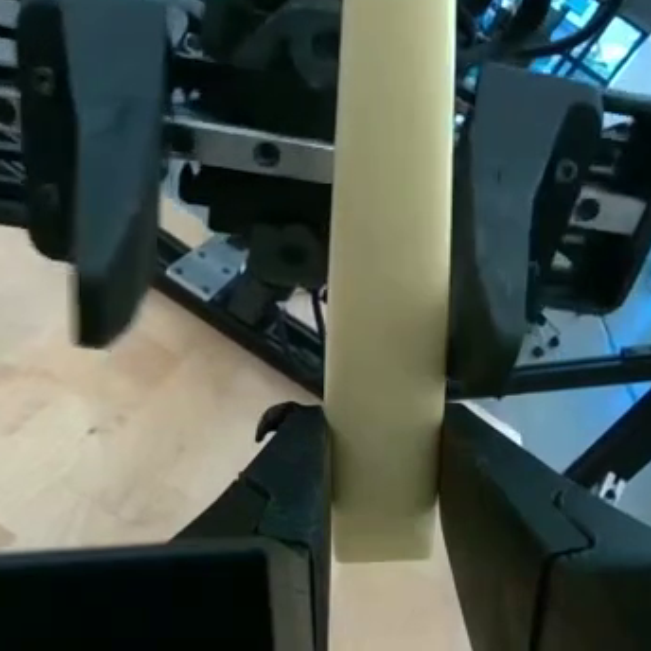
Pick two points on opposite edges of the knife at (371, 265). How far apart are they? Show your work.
Physical span ≈ 1.8 cm
Edges: (330, 264), (449, 269)
Span in pixels = √((449 − 330)² + (269 − 264)²) = 119 px
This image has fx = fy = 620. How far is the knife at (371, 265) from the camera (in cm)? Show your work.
Distance = focal length × physical span ÷ span in pixels = 620 × 1.8 ÷ 119 = 9.4 cm
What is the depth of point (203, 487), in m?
0.43
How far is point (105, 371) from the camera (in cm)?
46.9
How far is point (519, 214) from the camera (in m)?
0.11
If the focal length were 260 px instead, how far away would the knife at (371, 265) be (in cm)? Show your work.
Distance = focal length × physical span ÷ span in pixels = 260 × 1.8 ÷ 119 = 3.9 cm
